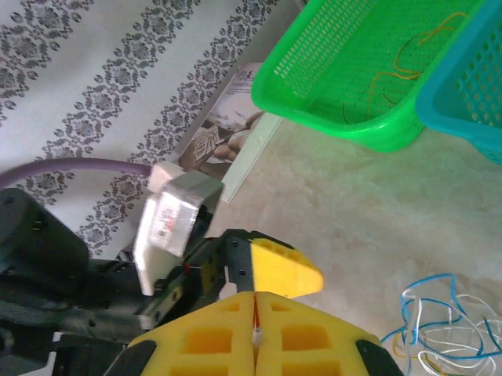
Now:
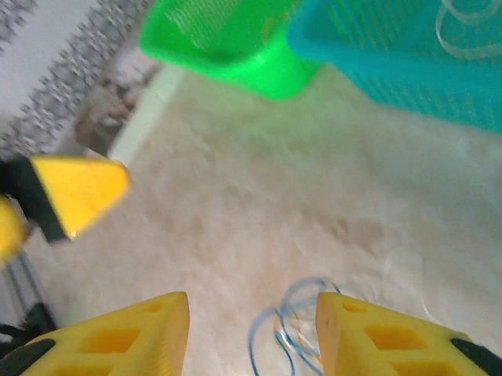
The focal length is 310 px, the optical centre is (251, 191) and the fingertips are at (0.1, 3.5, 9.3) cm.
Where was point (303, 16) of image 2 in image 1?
[431, 94]
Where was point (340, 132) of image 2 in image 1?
[453, 188]
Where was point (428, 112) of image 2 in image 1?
out of view
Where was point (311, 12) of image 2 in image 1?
[438, 91]
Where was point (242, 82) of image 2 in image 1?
[358, 140]
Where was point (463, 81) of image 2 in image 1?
out of view
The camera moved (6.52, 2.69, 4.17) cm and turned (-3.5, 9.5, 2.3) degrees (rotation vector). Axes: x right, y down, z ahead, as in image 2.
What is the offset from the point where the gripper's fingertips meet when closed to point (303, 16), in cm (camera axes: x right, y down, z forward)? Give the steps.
Match in image 1: (431, 94)
Lens distortion: small
With the camera's turn undone = (431, 94) rotated by (3.5, -9.5, -2.3) degrees = (367, 75)
Parallax in x = 367 - 303 = 64 px
Pixels from centre = 367 - 251 = 116 px
Depth = (focal length * move right - pixels from centre * move ahead) / parallax = (310 * 6.52 - 116 * 4.17) / 64 = (2021.2 - 483.72) / 64 = 1537.48 / 64 = 24.0 cm
Right of the camera: about 4.1 cm
Down from the camera: about -13.7 cm
From the fingertips = (right, down, depth) - fingertips = (4.1, -13.7, 24.0) - (0.1, 3.5, 9.3) = (4.0, -17.2, 14.7) cm
Would closing now pinch that exact spot? no
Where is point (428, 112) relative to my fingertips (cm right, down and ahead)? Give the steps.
Match in image 1: out of view, so can't triangulate
Depth: about 24.7 cm
Right of the camera: about 14.3 cm
Down from the camera: about -6.4 cm
From the fingertips = (right, down, depth) - fingertips = (14.3, -6.4, 24.7) - (0.1, 3.5, 9.3) = (14.2, -9.9, 15.4) cm
Would closing now pinch that exact spot? no
